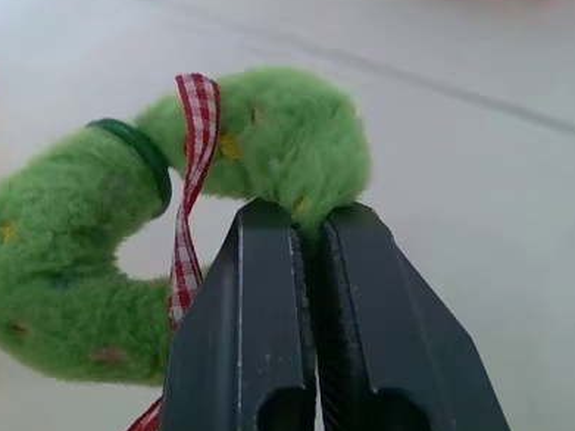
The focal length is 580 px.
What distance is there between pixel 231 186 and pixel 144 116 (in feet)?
0.07

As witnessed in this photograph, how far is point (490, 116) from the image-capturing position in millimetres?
254

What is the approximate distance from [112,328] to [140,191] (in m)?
0.02

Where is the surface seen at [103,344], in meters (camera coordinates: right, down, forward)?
(-0.029, 0.020, 0.092)

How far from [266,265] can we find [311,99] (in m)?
0.03

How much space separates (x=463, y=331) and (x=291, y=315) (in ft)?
0.07

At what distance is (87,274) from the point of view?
95 mm

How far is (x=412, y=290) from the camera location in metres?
0.07

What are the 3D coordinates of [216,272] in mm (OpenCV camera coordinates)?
(-10, 8, 79)

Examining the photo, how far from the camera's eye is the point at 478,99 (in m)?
0.26

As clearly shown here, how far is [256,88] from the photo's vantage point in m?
0.10

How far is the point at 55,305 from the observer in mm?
91

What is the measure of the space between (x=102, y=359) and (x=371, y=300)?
4.7cm

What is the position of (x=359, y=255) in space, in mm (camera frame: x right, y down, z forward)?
(9, 5, 76)

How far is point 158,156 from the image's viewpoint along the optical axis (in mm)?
103

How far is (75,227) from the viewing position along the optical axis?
9.5 centimetres

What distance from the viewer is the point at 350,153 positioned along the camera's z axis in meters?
0.09

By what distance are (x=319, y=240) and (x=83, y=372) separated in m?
0.04
